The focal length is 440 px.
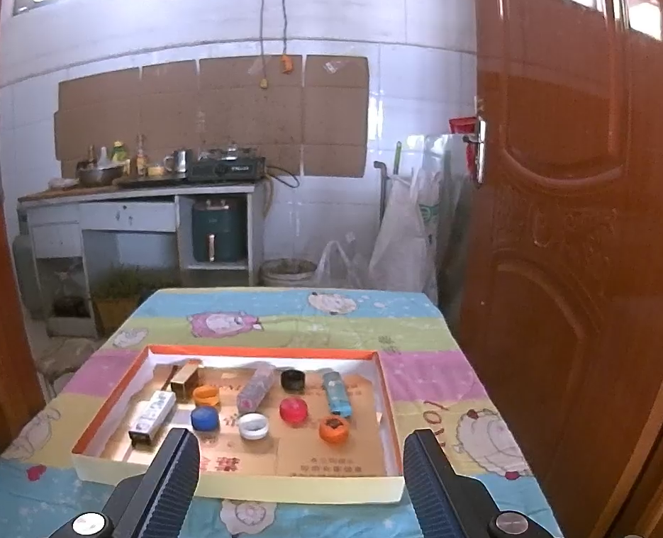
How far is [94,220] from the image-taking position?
70.49 inches

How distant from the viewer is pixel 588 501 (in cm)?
56.8

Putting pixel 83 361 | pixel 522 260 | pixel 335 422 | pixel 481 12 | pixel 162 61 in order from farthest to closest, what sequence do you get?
pixel 162 61, pixel 83 361, pixel 481 12, pixel 522 260, pixel 335 422

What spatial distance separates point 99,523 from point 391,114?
2.335 m

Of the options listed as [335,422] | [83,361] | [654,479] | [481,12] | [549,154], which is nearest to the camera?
[335,422]

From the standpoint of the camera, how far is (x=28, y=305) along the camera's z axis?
2124 mm

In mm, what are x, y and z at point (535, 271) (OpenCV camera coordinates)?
(428, -5, 852)

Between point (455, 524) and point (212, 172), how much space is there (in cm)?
182.1

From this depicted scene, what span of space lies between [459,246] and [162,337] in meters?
1.414

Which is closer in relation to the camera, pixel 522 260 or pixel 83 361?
pixel 522 260

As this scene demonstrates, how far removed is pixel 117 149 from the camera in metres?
2.152

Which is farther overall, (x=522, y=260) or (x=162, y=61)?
(x=162, y=61)

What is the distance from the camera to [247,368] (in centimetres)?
53.4

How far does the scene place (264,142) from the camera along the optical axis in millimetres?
2217

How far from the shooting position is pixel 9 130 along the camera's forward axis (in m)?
2.123

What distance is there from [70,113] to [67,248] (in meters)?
0.912

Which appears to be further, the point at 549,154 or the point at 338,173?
the point at 338,173

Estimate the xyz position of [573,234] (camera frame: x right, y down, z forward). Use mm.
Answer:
(436, -74, 707)

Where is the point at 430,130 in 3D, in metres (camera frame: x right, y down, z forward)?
(0.527, -0.749, 2.227)

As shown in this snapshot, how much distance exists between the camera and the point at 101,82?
2093mm

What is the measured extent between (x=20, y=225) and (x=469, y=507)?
105.71 inches

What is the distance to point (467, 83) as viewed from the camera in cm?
216.2

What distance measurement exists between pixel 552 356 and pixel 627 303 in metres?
0.249
